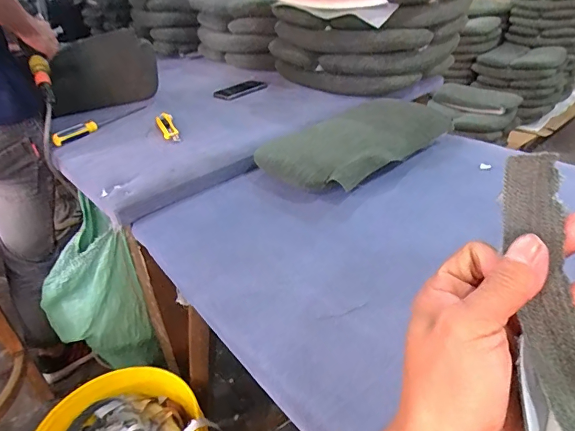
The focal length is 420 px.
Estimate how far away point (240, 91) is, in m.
1.206
